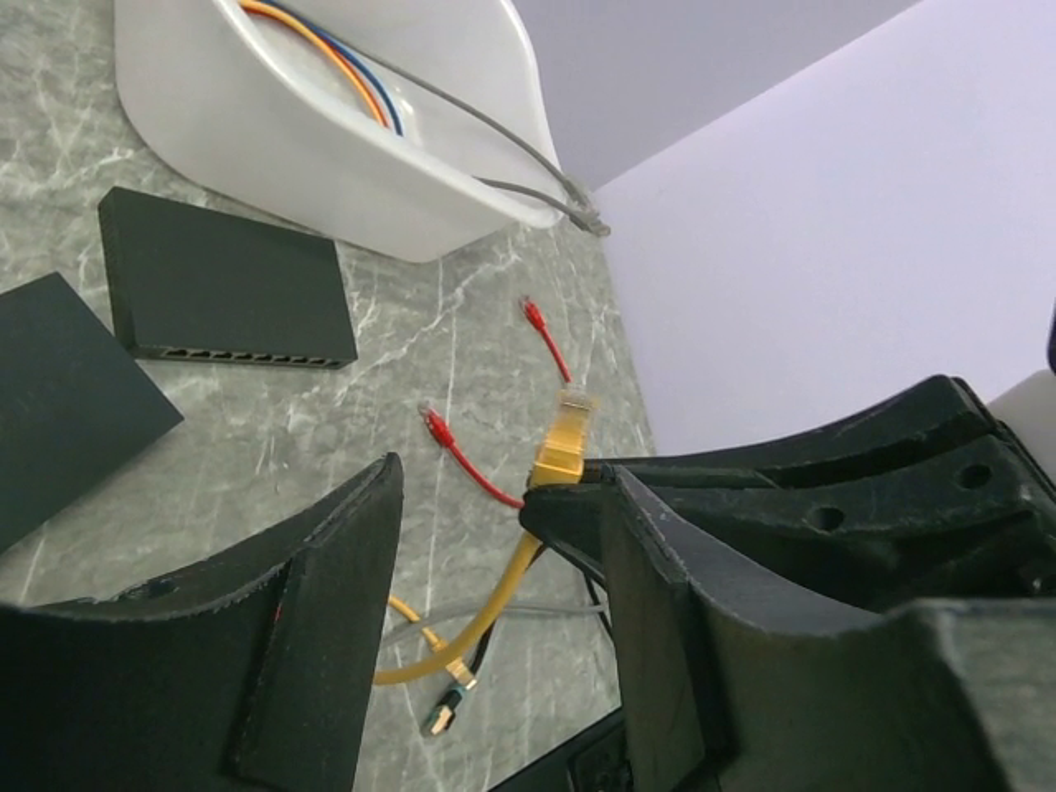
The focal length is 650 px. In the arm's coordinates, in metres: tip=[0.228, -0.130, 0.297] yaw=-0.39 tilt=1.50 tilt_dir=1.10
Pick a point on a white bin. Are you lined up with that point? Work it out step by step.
White bin: at (236, 103)
Going straight down, the gripper lands at: (38, 639)
Gap right in the image ≈ -0.041 m, ignoring height (the point only appears right of the landing spot because of the viewpoint)
Gap up in the image ≈ 0.276 m
Image right, in the arm's axes = (cos(yaw), sin(yaw)) = (cos(-0.39), sin(-0.39)) = (0.925, -0.380)
Image up, in the arm's axes = (-sin(yaw), cos(yaw)) = (0.380, 0.925)
Move = gap right × image right + gap up × image up = -0.041 × (0.925, -0.380) + 0.276 × (0.380, 0.925) = (0.067, 0.271) m
Goal = tip + move = (0.228, -0.130) + (0.067, 0.271) = (0.295, 0.141) m
Distance to move = √(0.067² + 0.271²) = 0.279 m
Lined up (within 0.02 m)? 0.279 ≥ 0.02, so no
